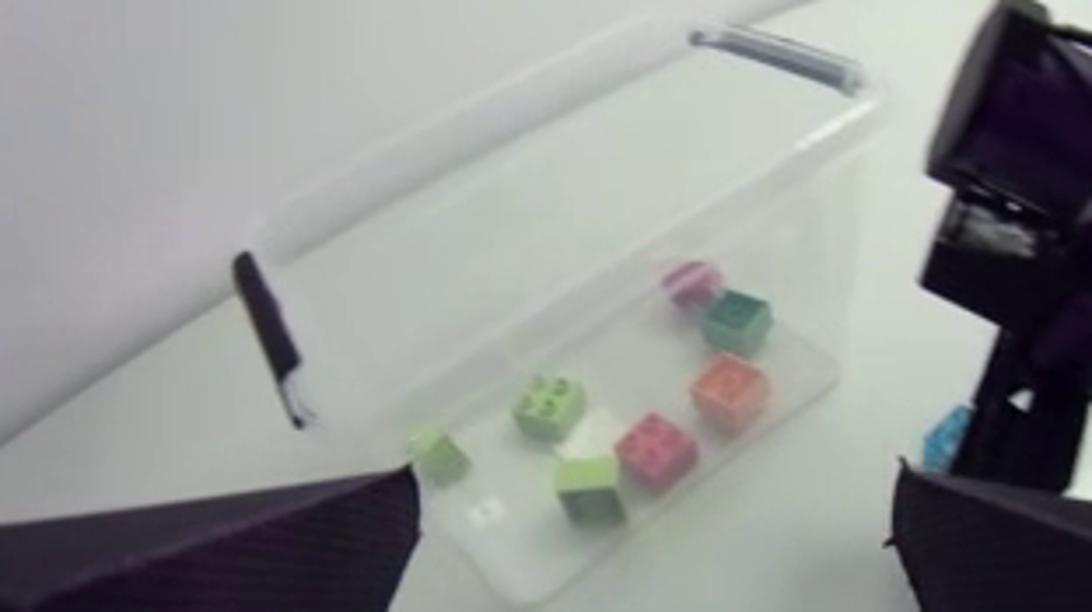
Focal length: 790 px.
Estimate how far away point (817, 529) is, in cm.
37.2
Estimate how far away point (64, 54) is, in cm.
48.5
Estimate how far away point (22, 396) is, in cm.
56.1
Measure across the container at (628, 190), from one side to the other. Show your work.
Physical span ~ 23.5 cm
Edges: (497, 90), (714, 474)
Span in the image = sqrt((714 - 497)**2 + (474 - 90)**2) = 441 px
